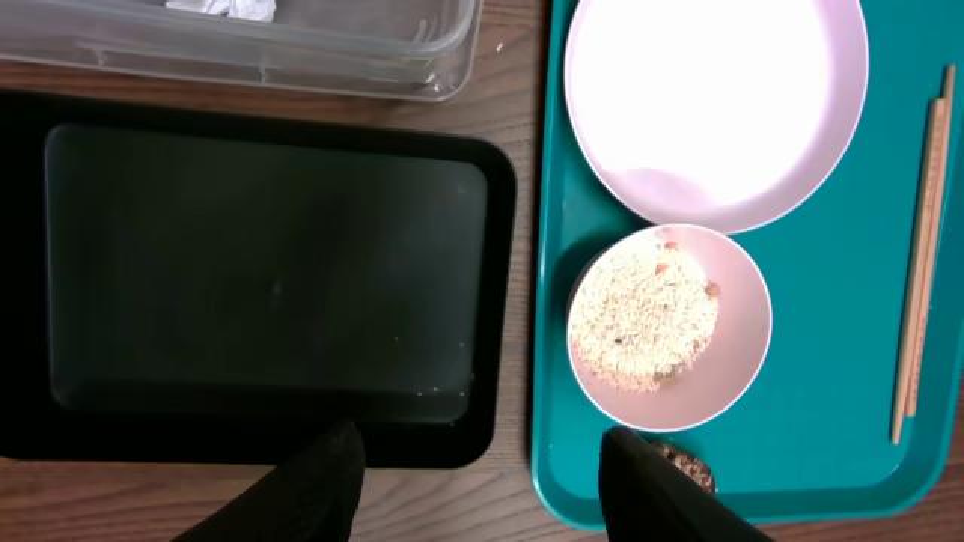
1. How much does the wrist need to advance for the fingertips to be even with the black tray seen at 142,383?
6.3 in.
2. How far would the fingers have to move in a straight line to touch the teal tray seen at 808,464?
14.3 in.
3. To center the white bowl seen at 717,85 on the gripper's axis, what sideways and vertical motion is required?
Right 5.7 in and up 1.7 in.
4. For the black tray seen at 142,383, what's the left/right correction for the gripper?
Left 8.0 in.
